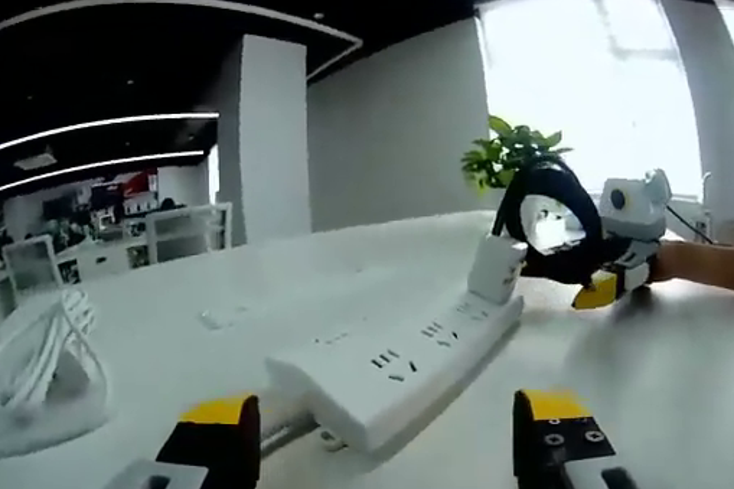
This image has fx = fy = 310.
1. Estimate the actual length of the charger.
~5.7cm
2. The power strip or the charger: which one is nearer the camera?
the power strip
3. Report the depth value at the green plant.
~83.5cm
